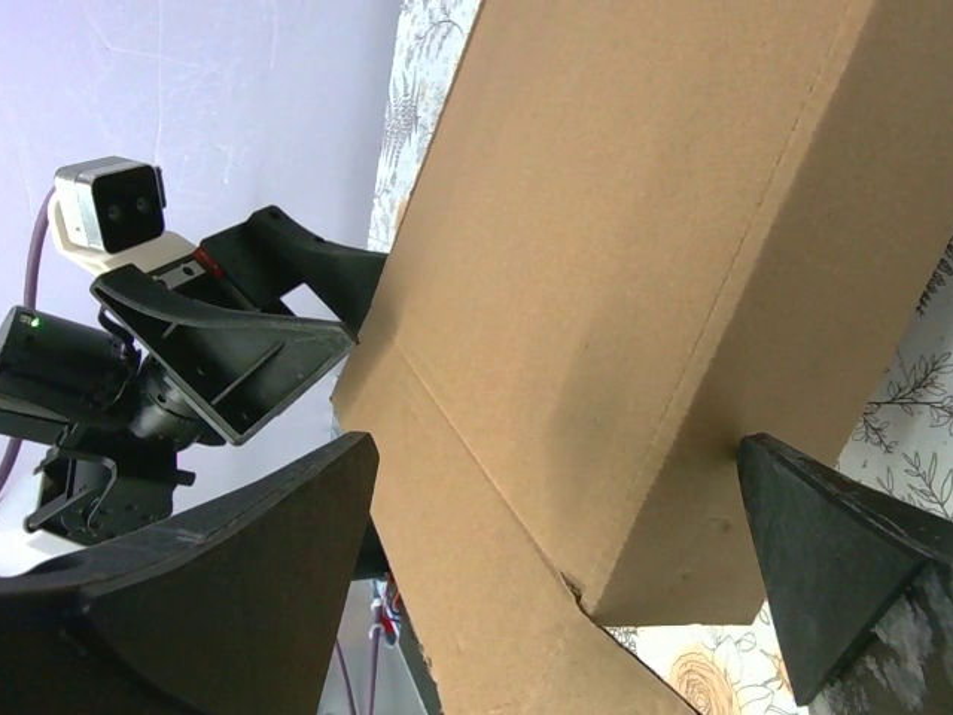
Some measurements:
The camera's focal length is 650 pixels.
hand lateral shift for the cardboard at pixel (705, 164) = right by 3.5cm
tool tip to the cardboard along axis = 5.0cm
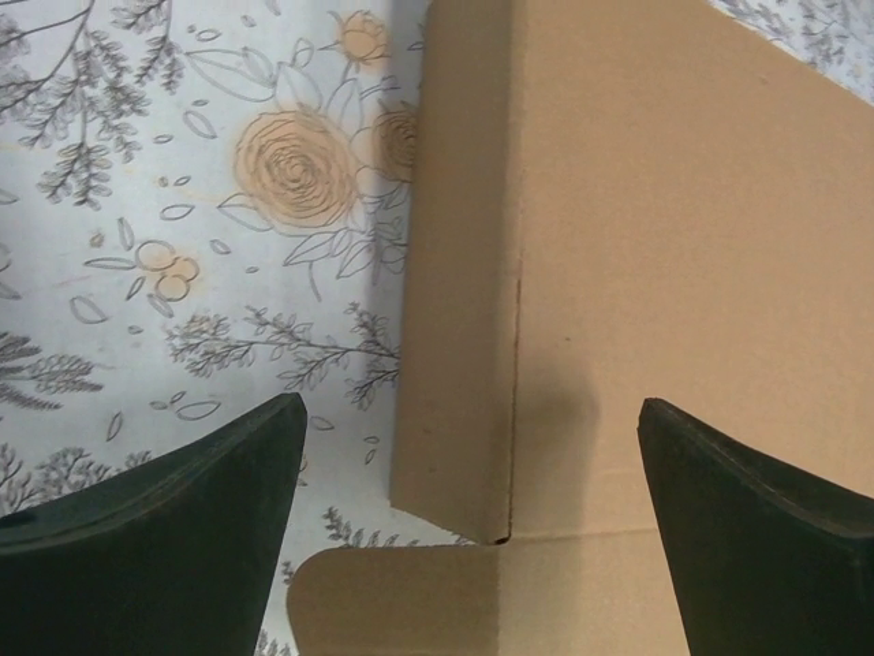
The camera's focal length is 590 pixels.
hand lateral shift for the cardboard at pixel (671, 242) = right by 6.2cm
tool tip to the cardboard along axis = 6.2cm
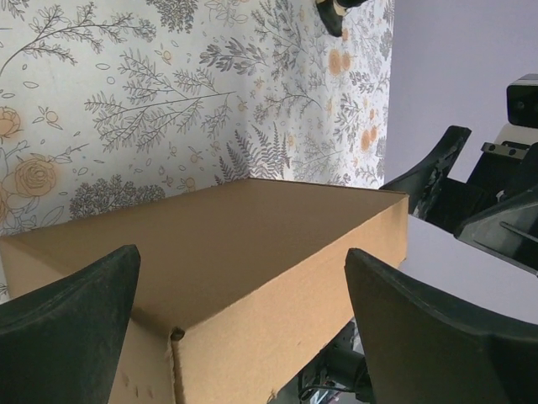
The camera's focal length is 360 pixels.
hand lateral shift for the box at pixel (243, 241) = left by 0.1cm
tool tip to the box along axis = 3.9cm
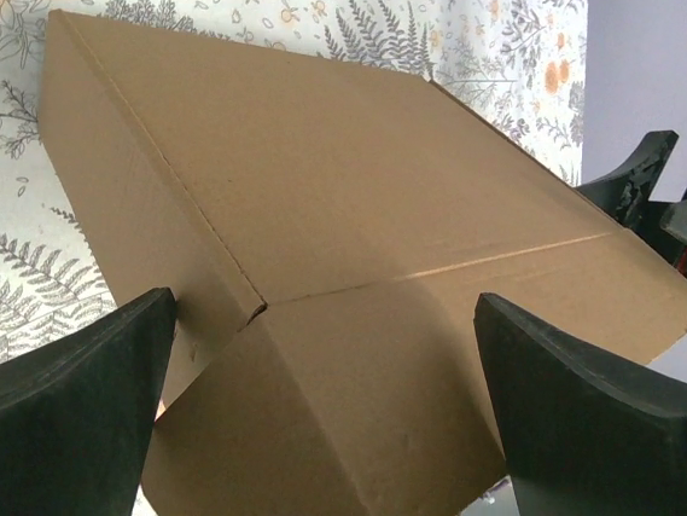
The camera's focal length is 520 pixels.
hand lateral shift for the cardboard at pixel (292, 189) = left by 1.2cm
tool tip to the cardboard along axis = 4.0cm
